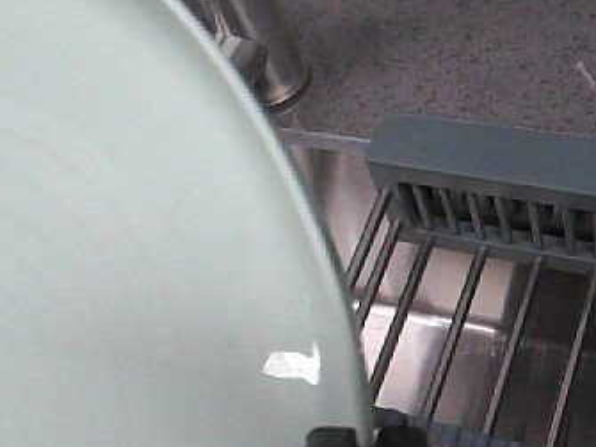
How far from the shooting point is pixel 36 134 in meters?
0.171

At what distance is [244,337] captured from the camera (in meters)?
0.154

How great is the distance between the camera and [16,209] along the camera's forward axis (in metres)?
0.175

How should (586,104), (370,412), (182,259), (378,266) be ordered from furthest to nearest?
1. (378,266)
2. (586,104)
3. (182,259)
4. (370,412)

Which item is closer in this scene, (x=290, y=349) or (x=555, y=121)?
(x=290, y=349)

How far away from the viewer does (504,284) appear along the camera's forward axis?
0.493m

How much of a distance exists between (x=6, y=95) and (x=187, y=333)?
5.8 centimetres

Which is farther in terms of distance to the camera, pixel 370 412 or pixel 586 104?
pixel 586 104

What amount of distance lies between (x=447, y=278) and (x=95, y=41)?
37.7 centimetres

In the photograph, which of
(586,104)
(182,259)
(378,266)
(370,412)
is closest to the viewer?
(370,412)

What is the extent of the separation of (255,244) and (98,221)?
0.108 ft

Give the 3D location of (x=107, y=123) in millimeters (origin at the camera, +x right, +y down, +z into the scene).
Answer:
(-34, -18, 163)

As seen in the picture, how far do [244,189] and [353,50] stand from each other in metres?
0.426

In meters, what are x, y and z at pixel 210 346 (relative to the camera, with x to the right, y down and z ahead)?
(-0.015, 0.022, 0.157)

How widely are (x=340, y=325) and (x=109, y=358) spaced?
51mm

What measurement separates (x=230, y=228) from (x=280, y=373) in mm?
26

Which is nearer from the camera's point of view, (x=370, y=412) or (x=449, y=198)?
(x=370, y=412)

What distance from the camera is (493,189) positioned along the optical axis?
46.8cm

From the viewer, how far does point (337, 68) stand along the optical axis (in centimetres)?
55.9

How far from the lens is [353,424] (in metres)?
0.136

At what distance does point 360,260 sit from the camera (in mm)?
506

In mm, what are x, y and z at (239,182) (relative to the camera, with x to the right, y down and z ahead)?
(-10, -7, 152)

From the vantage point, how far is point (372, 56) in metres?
0.555
